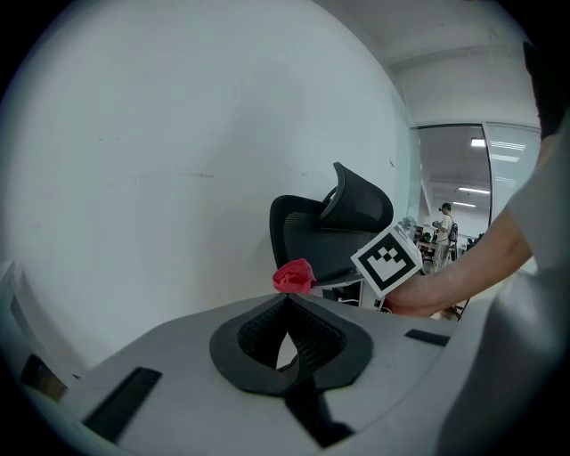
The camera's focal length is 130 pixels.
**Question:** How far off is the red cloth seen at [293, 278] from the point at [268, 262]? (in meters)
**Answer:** 0.155

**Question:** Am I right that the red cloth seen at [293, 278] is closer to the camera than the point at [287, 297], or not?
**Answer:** No.

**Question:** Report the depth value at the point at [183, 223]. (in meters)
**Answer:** 0.250

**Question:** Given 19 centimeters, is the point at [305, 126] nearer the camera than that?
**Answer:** No.

